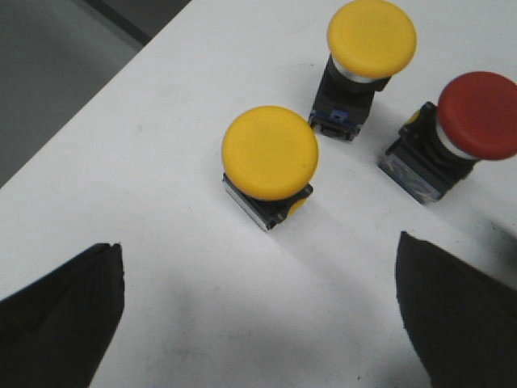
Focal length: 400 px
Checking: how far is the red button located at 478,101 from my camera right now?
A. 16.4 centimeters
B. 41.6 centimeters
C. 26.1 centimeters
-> A
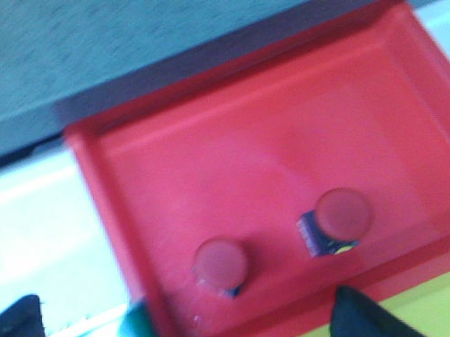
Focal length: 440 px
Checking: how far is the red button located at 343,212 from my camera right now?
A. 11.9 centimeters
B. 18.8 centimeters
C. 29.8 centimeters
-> C
